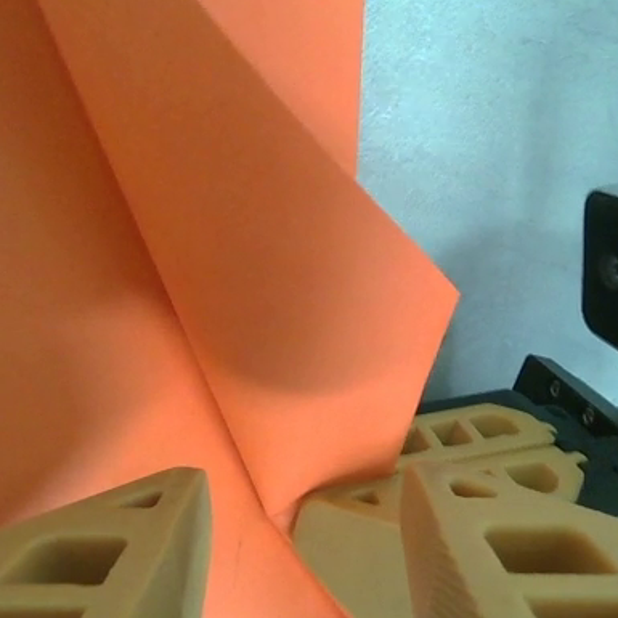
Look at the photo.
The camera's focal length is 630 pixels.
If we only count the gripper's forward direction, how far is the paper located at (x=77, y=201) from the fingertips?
Around 19 millimetres forward.

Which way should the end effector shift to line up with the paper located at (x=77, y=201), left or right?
It's left for the paper located at (x=77, y=201).

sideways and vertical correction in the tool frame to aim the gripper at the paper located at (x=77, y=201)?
The gripper should go 34 millimetres left and 39 millimetres up.

